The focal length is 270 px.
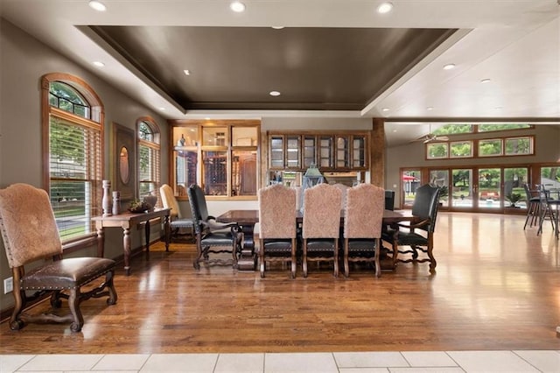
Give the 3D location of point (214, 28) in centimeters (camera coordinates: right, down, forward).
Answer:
(-73, -176, 306)

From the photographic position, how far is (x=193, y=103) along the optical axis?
6.01 meters

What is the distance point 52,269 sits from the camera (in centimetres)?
228

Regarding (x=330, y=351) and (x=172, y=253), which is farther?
(x=172, y=253)

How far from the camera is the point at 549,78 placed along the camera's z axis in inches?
163

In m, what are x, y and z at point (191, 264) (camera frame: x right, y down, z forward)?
(-1.32, 1.16, 4.07)

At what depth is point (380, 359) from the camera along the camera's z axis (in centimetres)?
187

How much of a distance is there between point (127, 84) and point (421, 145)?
11.7 metres

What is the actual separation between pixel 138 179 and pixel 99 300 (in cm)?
264

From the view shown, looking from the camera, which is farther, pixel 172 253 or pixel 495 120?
pixel 495 120

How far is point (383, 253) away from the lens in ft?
13.4

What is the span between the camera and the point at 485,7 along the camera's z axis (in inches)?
92.8

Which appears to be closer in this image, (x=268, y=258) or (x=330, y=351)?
(x=330, y=351)

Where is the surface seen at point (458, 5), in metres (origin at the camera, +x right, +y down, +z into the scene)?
(1.51, -1.54, 2.33)

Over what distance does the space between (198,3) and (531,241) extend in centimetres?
720

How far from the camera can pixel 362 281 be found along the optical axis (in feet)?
11.0

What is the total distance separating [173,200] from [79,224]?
7.05ft

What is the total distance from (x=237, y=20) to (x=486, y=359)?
11.0 ft

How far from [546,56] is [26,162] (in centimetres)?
601

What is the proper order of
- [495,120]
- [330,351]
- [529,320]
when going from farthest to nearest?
[495,120], [529,320], [330,351]

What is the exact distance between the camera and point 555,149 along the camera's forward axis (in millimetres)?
9938

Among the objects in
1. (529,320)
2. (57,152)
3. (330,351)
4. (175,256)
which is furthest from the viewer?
(175,256)

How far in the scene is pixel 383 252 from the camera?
13.5 feet
